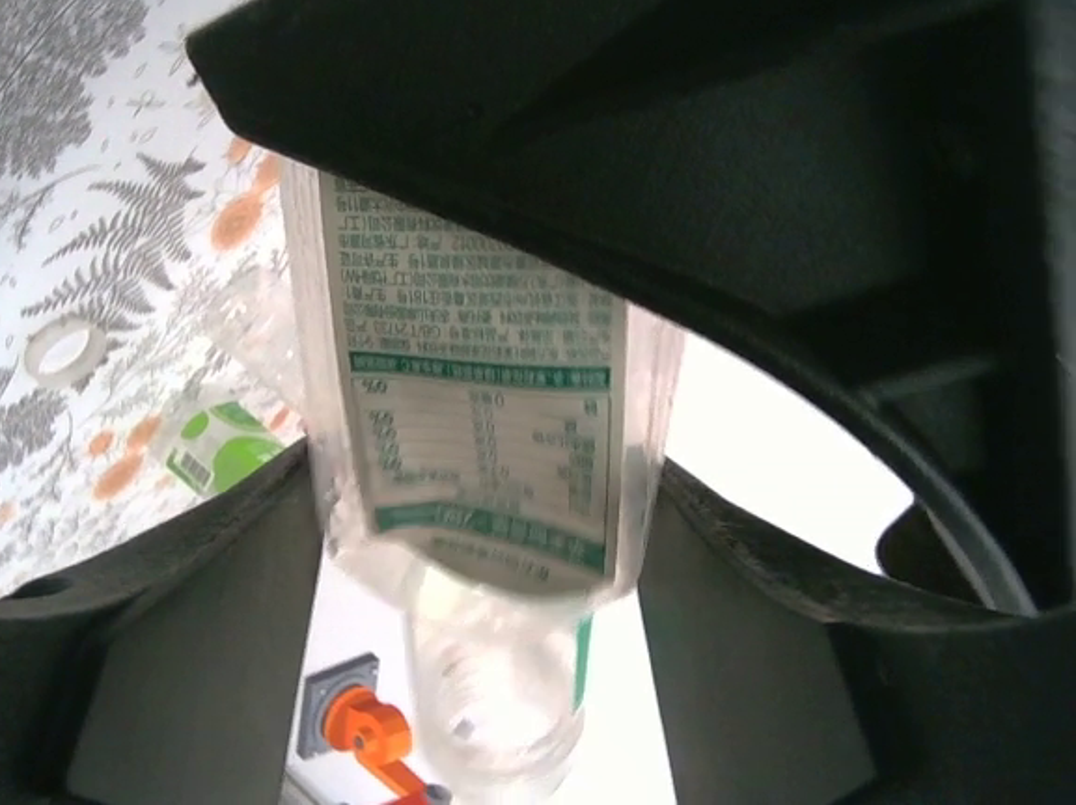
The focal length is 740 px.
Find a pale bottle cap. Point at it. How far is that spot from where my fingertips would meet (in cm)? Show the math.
Where the fingertips would meet: at (474, 449), depth: about 14.9 cm
Pale bottle cap: at (62, 349), depth: about 39.7 cm
Forward = object depth - fingertip depth = 39.7 - 14.9 = 24.8 cm
Right of the fingertips: about -22.7 cm
Down from the fingertips: about -2.2 cm
Straight-line distance = sqrt(forward^2 + right^2 + down^2) = sqrt(24.8^2 + (-22.7)^2 + (-2.2)^2) = 33.7 cm
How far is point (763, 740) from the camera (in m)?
0.075
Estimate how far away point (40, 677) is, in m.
0.053
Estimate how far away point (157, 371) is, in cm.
48.9
